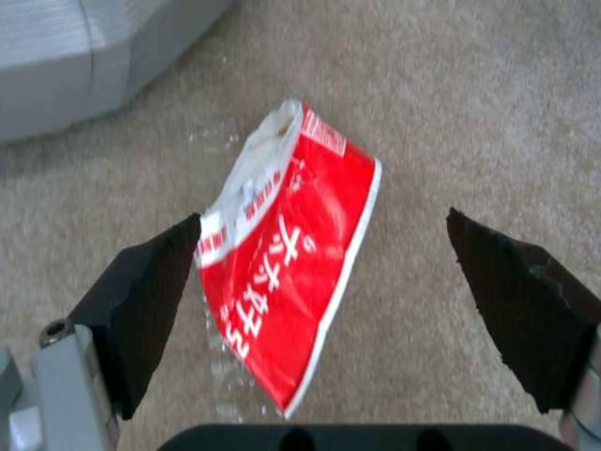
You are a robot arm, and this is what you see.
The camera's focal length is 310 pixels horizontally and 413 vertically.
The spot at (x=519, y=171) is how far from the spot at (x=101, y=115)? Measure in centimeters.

36.8

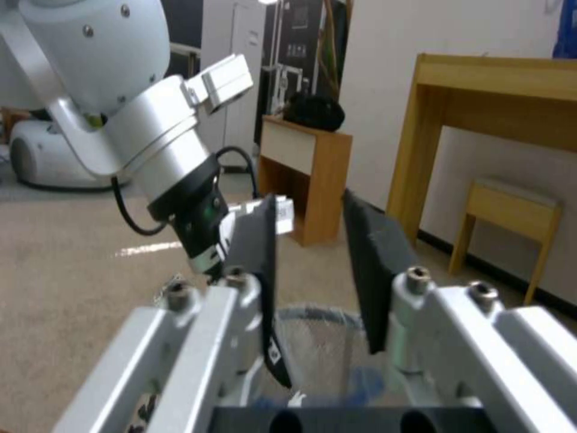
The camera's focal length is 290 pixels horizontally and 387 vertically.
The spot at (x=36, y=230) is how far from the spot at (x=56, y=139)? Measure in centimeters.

48.5

